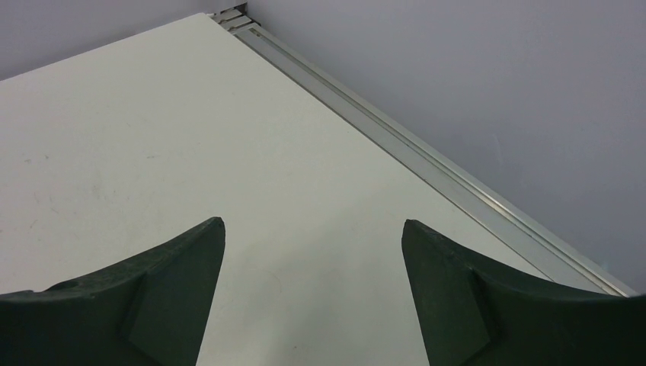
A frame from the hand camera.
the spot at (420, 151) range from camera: 0.34 meters
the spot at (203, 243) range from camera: 0.12 meters
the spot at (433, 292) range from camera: 0.11 meters
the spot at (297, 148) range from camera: 0.33 meters
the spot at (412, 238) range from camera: 0.14 meters
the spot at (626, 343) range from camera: 0.05 meters
